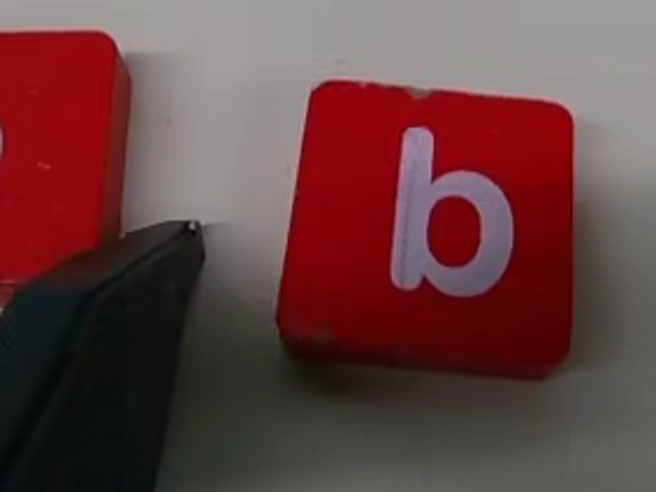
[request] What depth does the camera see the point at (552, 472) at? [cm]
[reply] 10.6 cm.
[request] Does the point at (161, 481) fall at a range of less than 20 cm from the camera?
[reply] Yes.
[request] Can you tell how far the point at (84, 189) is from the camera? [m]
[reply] 0.105 m.
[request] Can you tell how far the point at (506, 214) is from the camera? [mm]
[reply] 103 mm.
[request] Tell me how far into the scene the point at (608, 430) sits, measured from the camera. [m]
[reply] 0.107 m.
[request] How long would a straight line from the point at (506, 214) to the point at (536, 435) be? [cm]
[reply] 2.6 cm.
